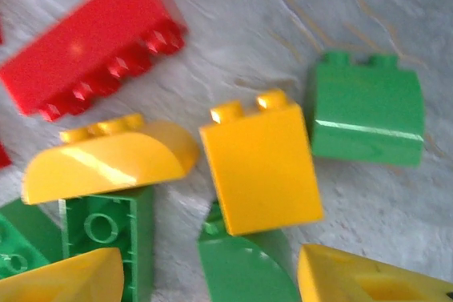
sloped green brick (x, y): x=246, y=271
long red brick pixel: x=91, y=42
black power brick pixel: Not in view.
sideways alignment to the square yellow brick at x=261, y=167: Right: 16 millimeters.
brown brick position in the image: No brown brick in view.
